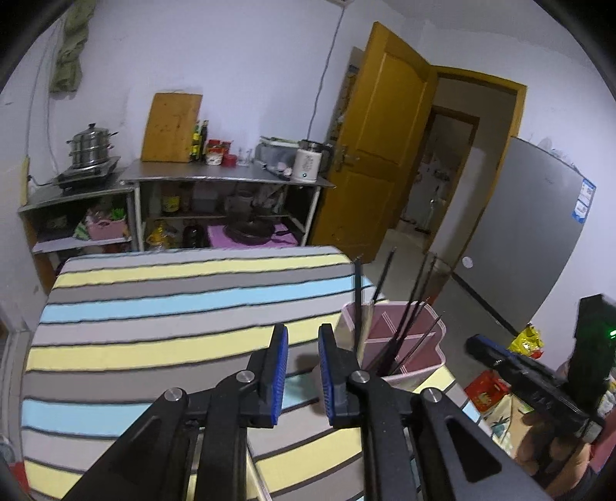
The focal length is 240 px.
Query: From this vantage point, how far off is point (x=158, y=230)? Report lengths in feet.
Result: 4.3 ft
Query: i need the depth for point (x=186, y=365)
Report lengths in feet.
Result: 1.0 ft
Query: What's the straight distance from point (x=436, y=120) over to point (x=384, y=212)? Report lengths in feet.
Result: 7.2 ft
Query: From the camera, how far is point (x=384, y=212)? Report lengths in feet.
Result: 6.3 ft
Query: What distance is point (x=414, y=261) from the camera at? Report lengths in feet.
Result: 8.6 ft
Query: Give me the depth of point (x=436, y=120). Report lengths in feet.
Result: 8.5 ft
Query: the depth at point (x=239, y=168)? Report lengths in feet.
Result: 4.1 ft
Query: Is point (x=168, y=95) out past 5.4 ft from the camera? True or false?
Result: false
